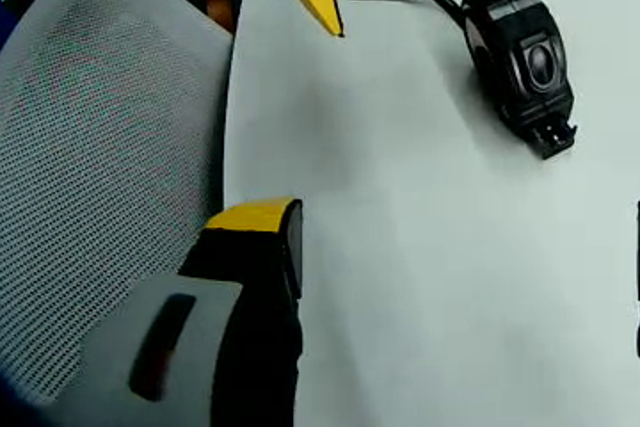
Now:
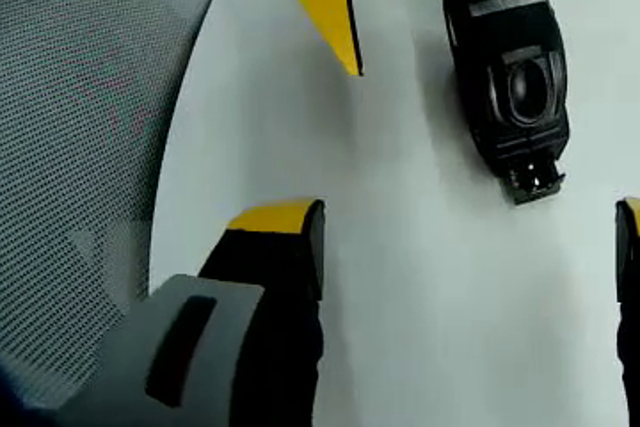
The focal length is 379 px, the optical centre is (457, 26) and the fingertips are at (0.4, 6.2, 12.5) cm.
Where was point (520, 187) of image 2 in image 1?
[545, 143]
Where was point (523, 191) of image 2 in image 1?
[548, 146]
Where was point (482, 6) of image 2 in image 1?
[498, 11]
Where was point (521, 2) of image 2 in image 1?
[524, 5]
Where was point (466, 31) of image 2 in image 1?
[488, 29]
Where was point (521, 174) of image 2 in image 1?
[544, 134]
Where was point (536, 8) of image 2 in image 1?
[535, 8]
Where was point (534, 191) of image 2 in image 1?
[556, 144]
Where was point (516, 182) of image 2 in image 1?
[541, 139]
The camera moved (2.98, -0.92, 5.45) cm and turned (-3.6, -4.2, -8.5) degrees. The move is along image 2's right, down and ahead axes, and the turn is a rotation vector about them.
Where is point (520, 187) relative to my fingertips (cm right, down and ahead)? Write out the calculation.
In image 1: (545, 143)
Lens distortion: large, but it mostly cancels out here
With the camera's turn undone = (545, 143) rotated by (3.6, 4.2, 8.5) degrees = (556, 133)
Disparity in y = 133 - 187 = -54 px
Pixels from centre = 133 - 26 = 107 px
Depth = (focal length * move down - pixels from centre * move ahead) / disparity = (379 * (-0.92) - 107 * 5.45) / (-54) = (-348.68 - 583.15) / (-54) = -931.83 / (-54) = 17.3 cm
Right of the camera ≈ 3.1 cm
Down from the camera ≈ 7.9 cm
Offset = (right, down, depth) - fingertips = (3.1, 7.9, 17.3) - (0.4, 6.2, 12.5) = (2.7, 1.7, 4.8) cm
Is that point where the fingertips would close? no
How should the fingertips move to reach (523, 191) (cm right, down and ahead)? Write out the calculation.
In image 1: (548, 146)
Lens distortion: large, but it mostly cancels out here
With the camera's turn undone = (548, 146) rotated by (3.6, 4.2, 8.5) degrees = (559, 136)
Disparity in y = 136 - 191 = -55 px
Pixels from centre = 136 - 26 = 110 px
Depth = (focal length * move down - pixels from centre * move ahead) / disparity = (379 * (-0.92) - 110 * 5.45) / (-55) = (-348.68 - 599.5) / (-55) = -948.18 / (-55) = 17.2 cm
Right of the camera ≈ 3.2 cm
Down from the camera ≈ 8.1 cm
Offset = (right, down, depth) - fingertips = (3.2, 8.1, 17.2) - (0.4, 6.2, 12.5) = (2.8, 1.9, 4.7) cm
Is that point where the fingertips would close? no
